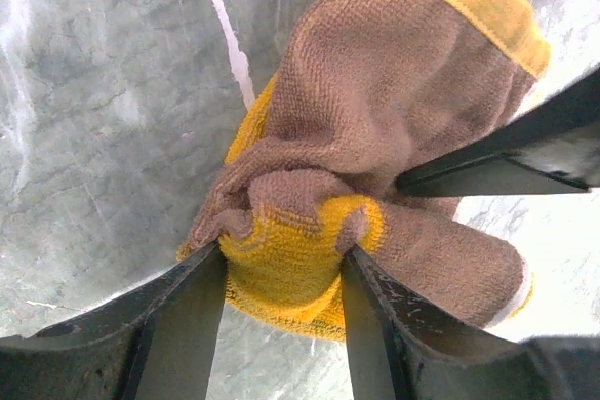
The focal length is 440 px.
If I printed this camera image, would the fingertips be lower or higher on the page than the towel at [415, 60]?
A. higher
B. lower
B
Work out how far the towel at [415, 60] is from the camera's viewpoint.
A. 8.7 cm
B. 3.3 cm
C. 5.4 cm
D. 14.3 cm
D
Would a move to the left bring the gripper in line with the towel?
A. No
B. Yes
A
